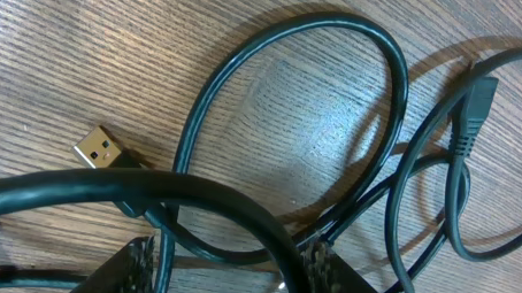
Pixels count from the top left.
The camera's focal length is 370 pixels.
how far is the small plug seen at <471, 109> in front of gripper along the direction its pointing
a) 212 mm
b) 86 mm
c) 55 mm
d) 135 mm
b
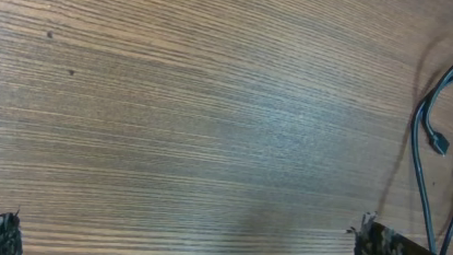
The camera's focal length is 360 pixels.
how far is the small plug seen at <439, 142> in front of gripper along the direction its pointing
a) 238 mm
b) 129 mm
a
